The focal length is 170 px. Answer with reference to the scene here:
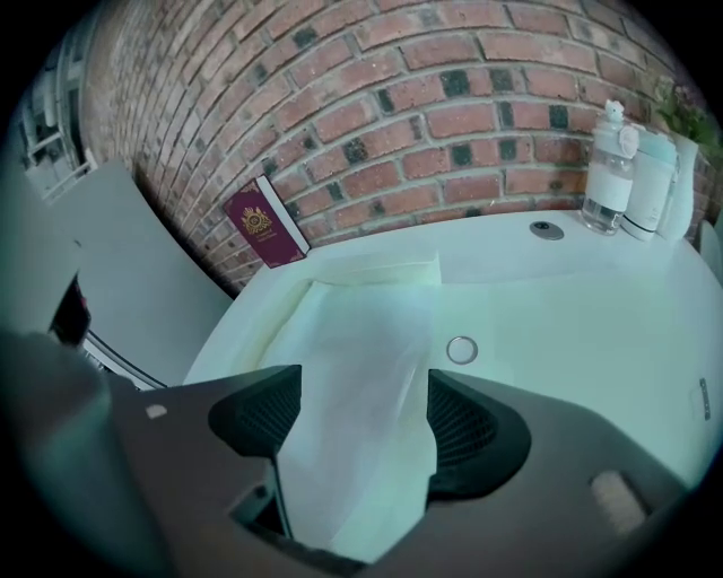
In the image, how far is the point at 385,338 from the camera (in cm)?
18.5

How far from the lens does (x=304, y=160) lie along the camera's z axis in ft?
0.92

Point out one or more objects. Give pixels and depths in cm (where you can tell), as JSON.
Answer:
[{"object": "small metal ring", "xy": [462, 351]}, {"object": "paper", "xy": [362, 351], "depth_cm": 18.4}]

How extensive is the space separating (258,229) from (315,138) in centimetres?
25.0

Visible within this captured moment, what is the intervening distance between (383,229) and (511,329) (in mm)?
299

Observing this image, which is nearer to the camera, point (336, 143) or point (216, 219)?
point (336, 143)

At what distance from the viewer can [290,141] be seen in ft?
0.83

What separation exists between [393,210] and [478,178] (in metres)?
0.17

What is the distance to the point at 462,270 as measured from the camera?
0.677ft

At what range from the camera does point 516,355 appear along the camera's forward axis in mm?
114

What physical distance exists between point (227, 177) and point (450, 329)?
0.56 metres

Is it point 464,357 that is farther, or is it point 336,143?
point 336,143

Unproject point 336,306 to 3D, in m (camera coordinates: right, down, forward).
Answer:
(-0.042, 0.032, 0.252)

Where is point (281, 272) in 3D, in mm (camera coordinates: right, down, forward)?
(-215, -34, 418)

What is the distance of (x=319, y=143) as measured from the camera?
9.92 inches

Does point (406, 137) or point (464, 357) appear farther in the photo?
point (406, 137)

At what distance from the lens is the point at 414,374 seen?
0.14m

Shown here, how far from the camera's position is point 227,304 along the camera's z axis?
26.04 inches
